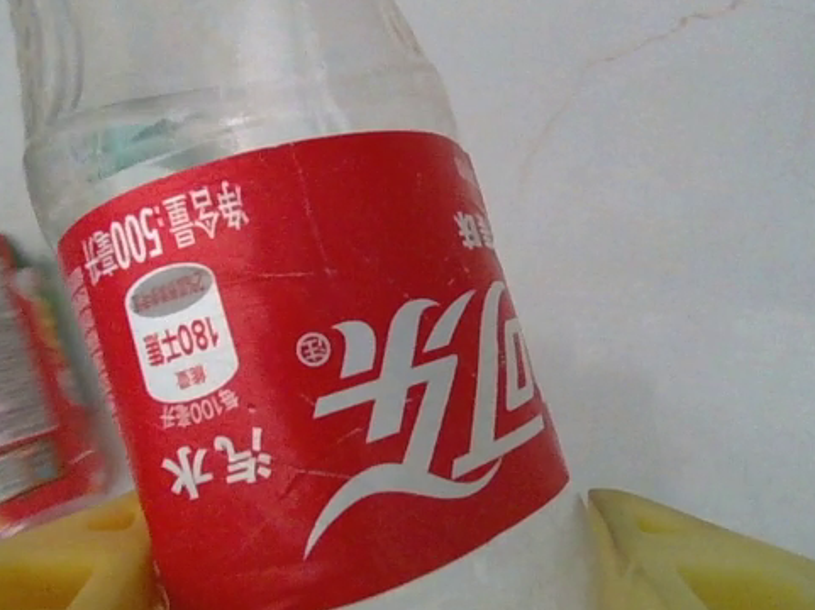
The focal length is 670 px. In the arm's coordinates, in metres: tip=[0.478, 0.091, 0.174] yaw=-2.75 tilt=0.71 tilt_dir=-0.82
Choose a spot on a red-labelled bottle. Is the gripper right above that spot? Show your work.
Red-labelled bottle: at (332, 373)
Where the gripper would land: (389, 526)
Gap right in the picture ≈ 0.004 m
Gap up in the picture ≈ 0.019 m
Picture right, in the arm's axes = (cos(yaw), sin(yaw)) = (cos(-2.75), sin(-2.75)) = (-0.924, -0.382)
Picture up, in the arm's axes = (-sin(yaw), cos(yaw)) = (0.382, -0.924)
Move = gap right × picture right + gap up × picture up = 0.004 × (-0.924, -0.382) + 0.019 × (0.382, -0.924) = (0.004, -0.019) m
Target = tip + move = (0.478, 0.091) + (0.004, -0.019) = (0.482, 0.072) m
Distance to move = √(0.004² + (-0.019)²) = 0.019 m
Lined up (within 0.02 m)? 0.019 < 0.02, so yes
